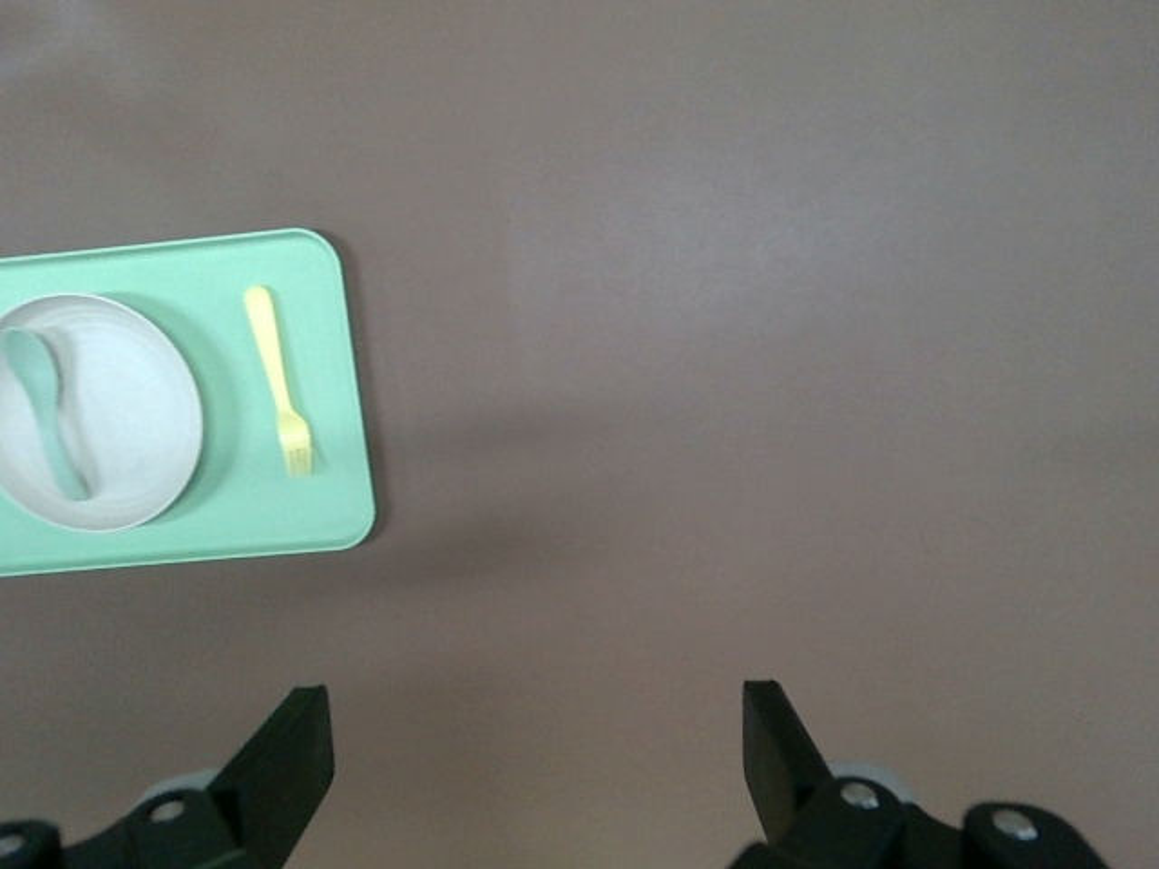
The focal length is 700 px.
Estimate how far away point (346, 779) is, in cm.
63.4
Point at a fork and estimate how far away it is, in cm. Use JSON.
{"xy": [276, 381], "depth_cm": 57.5}
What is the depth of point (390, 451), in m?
0.59
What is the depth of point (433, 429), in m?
0.58
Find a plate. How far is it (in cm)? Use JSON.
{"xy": [136, 408], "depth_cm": 58.4}
